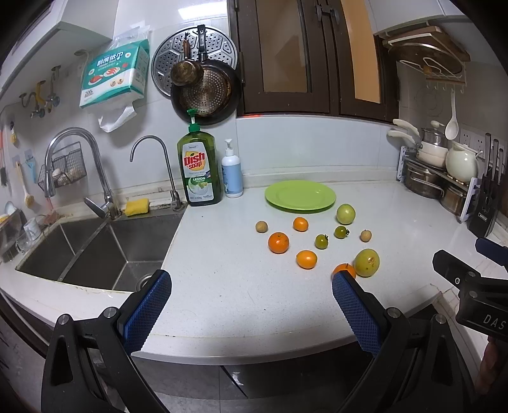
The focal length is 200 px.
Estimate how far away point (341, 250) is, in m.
0.369
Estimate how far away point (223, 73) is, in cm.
46.9
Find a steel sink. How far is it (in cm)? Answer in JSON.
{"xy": [95, 251], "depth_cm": 49.3}
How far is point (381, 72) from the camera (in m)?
0.555
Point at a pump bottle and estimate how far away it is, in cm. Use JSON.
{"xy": [231, 175], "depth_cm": 58.7}
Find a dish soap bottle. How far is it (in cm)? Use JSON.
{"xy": [198, 172], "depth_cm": 53.5}
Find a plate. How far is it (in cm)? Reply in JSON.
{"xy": [300, 195], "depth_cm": 59.9}
